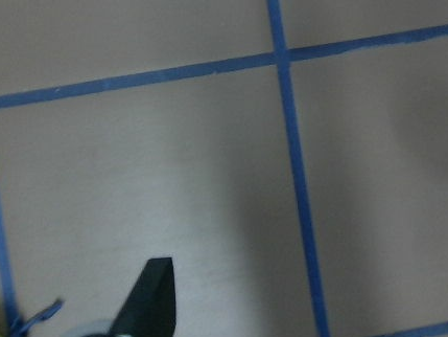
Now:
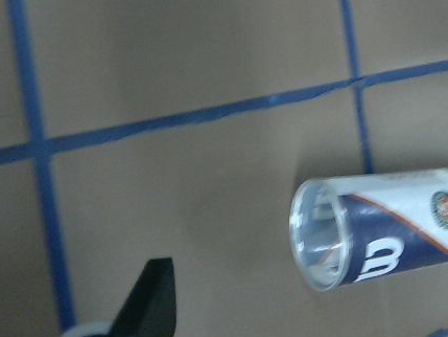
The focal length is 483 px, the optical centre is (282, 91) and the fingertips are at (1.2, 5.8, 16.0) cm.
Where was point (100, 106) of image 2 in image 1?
[327, 25]
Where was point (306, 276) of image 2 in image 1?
out of view
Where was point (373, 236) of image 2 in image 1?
out of view
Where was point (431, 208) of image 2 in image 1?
out of view
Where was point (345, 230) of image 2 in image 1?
out of view
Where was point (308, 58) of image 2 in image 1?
out of view
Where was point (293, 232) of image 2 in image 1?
out of view
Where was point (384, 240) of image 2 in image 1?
out of view
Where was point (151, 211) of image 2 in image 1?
[367, 116]
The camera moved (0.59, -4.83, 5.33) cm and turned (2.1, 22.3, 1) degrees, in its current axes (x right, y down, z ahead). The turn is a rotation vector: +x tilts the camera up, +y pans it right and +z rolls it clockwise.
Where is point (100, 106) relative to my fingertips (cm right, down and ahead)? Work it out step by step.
Match in image 1: (327, 25)
Lens distortion: small
Corrected for the turn = (327, 25) rotated by (-2.1, -22.3, -1) degrees = (134, 42)
Shift in y = 42 - 106 = -64 px
Pixels from centre = 42 - 91 = -49 px
Depth = (focal length * move down - pixels from centre * move ahead) / shift = (483 * (-4.83) - (-49) * 5.33) / (-64) = (-2332.89 - (-261.17)) / (-64) = -2071.72 / (-64) = 32.4 cm
Right of the camera = (x - centre x) * depth / focal length = (100 - 282) * 32.4 / 483 = -12.2 cm
Down from the camera = (y - centre y) * depth / focal length = (106 - 91) * 32.4 / 483 = 1.0 cm
From the fingertips = (right, down, depth) - fingertips = (-12.2, 1.0, 32.4) - (1.2, 5.8, 16.0) = (-13.4, -4.8, 16.4) cm
If I closed now, would that point be between the fingertips? no
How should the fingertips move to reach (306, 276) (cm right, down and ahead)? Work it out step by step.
Match in image 1: out of view, so can't triangulate
Depth by eye ~ 35.3 cm
Right of the camera = (x - centre x) * depth / focal length = (306 - 282) * 35.3 / 483 = 1.8 cm
Down from the camera = (y - centre y) * depth / focal length = (276 - 91) * 35.3 / 483 = 13.5 cm
From the fingertips = (right, down, depth) - fingertips = (1.8, 13.5, 35.3) - (1.2, 5.8, 16.0) = (0.6, 7.7, 19.3) cm
If I closed now, would that point be between the fingertips? no
